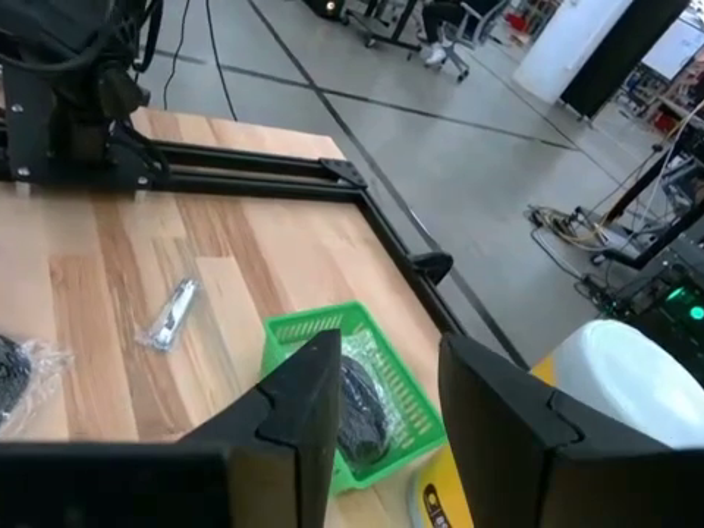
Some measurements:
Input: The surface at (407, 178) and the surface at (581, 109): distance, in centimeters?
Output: Roughly 432.6 centimeters in a straight line.
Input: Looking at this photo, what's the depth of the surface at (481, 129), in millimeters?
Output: About 4453 millimeters from the camera.
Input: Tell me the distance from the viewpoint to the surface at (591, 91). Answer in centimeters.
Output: Its depth is about 599.7 centimeters.
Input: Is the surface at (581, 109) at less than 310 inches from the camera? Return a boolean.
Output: true
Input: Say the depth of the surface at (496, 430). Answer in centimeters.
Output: Roughly 7.5 centimeters from the viewpoint.
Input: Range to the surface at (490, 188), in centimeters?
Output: Around 350.0 centimeters.
